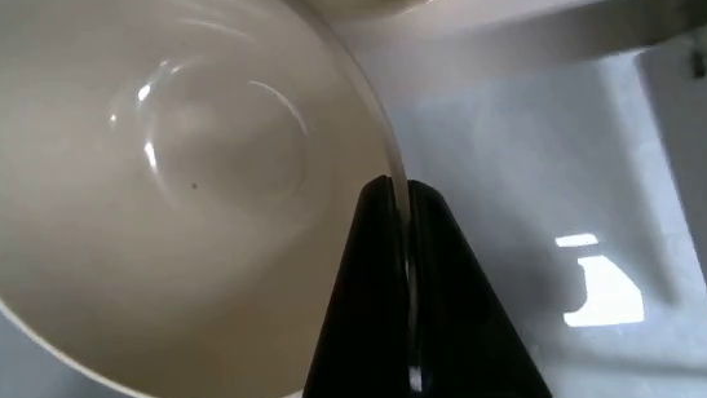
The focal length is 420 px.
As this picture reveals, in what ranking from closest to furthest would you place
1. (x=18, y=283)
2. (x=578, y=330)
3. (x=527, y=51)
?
(x=18, y=283), (x=527, y=51), (x=578, y=330)

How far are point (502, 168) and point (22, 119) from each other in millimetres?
532

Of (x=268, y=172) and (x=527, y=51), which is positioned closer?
(x=268, y=172)

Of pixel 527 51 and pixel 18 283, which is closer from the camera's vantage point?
pixel 18 283

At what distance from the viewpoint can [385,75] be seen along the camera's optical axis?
0.469 metres

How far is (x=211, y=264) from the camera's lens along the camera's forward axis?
0.180 meters

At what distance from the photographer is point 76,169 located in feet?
0.558

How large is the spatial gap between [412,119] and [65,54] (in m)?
0.481

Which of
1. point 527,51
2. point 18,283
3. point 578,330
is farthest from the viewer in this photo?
point 578,330

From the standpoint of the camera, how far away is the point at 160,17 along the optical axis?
0.149 m

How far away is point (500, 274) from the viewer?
2.000 feet

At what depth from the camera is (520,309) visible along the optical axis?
61.3 centimetres

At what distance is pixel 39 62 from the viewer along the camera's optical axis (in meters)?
0.153

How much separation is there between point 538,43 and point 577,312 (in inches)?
15.23

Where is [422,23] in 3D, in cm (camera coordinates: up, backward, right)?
(8.2, -19.7, 3.2)

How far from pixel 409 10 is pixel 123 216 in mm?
155

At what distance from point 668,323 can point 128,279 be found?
67.8cm

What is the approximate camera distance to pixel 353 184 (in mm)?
154

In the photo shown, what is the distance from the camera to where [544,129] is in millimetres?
554

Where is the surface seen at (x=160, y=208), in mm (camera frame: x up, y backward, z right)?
(-4, -181, -80)

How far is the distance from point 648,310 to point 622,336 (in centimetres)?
5.1

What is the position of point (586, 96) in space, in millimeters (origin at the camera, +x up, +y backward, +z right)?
(132, -534, 300)
